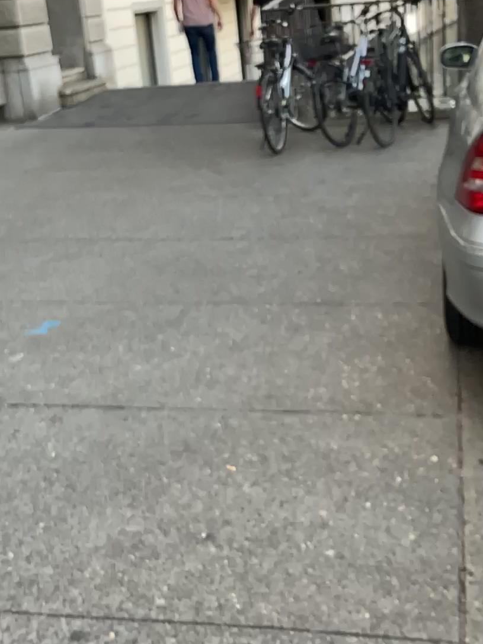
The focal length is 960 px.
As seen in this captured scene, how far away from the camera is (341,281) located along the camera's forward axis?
4512mm

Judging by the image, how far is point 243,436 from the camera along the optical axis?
3106 millimetres

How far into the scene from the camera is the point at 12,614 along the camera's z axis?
90.6 inches

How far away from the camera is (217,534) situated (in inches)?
101

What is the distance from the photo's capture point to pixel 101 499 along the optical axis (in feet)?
9.11

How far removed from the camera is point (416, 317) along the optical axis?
4.03 meters

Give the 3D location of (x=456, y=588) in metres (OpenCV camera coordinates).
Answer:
(0.51, 0.63, 2.27)

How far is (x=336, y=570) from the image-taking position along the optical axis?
238 centimetres

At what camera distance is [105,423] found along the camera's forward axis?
10.7 ft

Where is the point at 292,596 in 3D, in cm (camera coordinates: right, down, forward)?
(12, 65, 229)

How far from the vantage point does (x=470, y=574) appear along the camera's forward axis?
232 centimetres

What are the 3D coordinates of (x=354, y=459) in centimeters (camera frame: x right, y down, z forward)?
(34, 42, 291)

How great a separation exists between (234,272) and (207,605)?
264 centimetres
